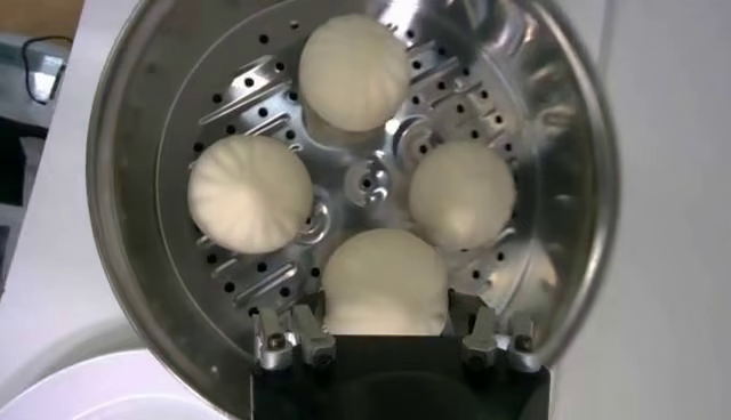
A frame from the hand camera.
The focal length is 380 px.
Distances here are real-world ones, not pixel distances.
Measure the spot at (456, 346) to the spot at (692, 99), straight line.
Estimated: 42 centimeters.
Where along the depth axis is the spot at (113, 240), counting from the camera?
It's 18 centimeters away.
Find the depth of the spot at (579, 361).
Close to 42 centimeters.
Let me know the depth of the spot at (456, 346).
16 centimeters from the camera.
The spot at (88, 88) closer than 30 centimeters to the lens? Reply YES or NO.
NO
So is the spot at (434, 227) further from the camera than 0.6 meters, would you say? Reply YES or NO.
NO
